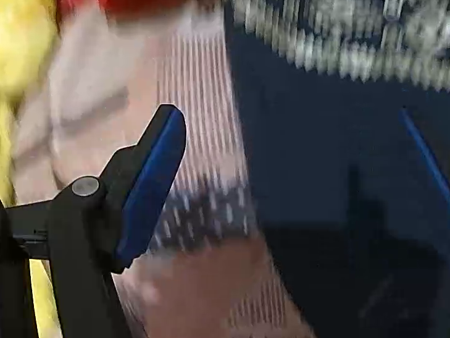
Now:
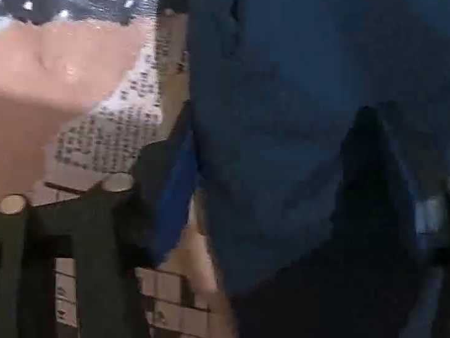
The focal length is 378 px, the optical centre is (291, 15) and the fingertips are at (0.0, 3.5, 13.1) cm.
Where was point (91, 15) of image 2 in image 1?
[223, 242]
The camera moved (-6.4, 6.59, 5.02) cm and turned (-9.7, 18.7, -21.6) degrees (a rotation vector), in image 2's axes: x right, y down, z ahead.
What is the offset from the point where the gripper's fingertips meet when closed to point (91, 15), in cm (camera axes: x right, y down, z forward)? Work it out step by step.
Same point in image 1: (223, 242)
Lens distortion: too large to triangulate
Estimated depth ≈ 12.7 cm
Right of the camera ≈ -7.5 cm
Down from the camera ≈ 0.0 cm
From the fingertips = (right, down, depth) − fingertips = (-7.5, 0.0, 12.7) − (0.0, 3.5, 13.1) = (-7.5, -3.5, -0.4) cm
Would the fingertips close on that exact spot? no
